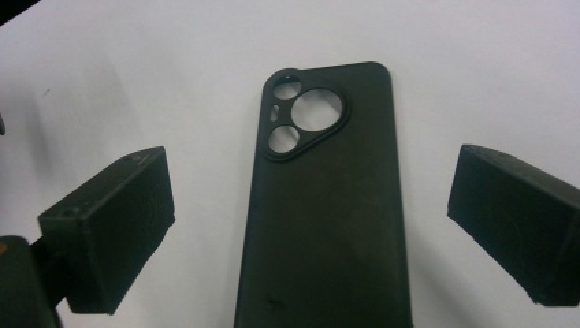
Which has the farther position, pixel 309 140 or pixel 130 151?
pixel 130 151

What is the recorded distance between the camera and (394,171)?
0.146m

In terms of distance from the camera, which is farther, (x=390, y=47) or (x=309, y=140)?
(x=390, y=47)

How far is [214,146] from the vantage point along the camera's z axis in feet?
0.625

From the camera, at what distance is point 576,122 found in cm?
14.4

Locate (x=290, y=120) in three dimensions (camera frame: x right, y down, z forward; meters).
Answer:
(0.001, -0.024, 0.169)

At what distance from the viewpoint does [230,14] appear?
24.3 centimetres

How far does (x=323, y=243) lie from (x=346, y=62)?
0.389 ft

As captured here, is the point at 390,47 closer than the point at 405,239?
No

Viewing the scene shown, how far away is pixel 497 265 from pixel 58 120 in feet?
1.023

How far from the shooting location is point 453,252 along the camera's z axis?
13.3cm

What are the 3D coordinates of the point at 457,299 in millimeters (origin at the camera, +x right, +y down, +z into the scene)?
(71, 58, 125)

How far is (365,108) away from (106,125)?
0.192 metres

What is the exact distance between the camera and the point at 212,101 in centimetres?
20.7

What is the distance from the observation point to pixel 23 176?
0.735ft

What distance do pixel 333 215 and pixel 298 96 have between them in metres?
0.074

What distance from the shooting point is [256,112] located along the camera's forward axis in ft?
0.634

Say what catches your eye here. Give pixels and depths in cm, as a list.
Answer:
- flat black rubbery phone case (328, 205): 14.6 cm
